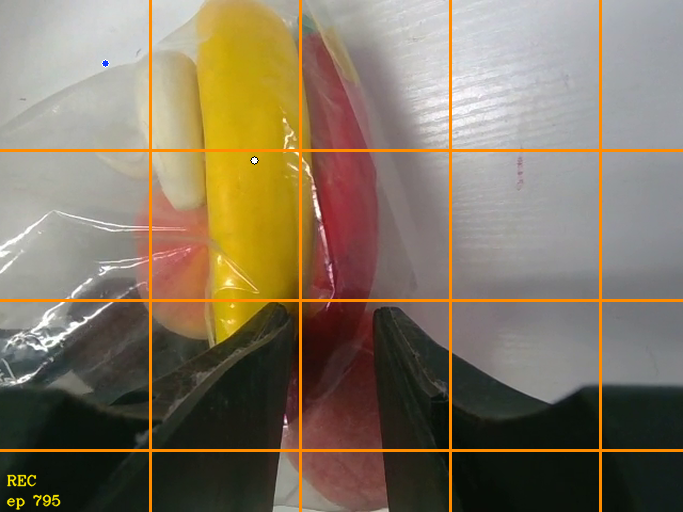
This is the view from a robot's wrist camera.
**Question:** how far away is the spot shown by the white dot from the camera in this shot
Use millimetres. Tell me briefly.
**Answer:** Maybe 139 mm.

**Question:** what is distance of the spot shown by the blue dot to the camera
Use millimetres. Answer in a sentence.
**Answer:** The depth is 258 mm.

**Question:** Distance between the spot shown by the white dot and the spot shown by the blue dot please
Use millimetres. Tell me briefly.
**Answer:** Roughly 180 mm.

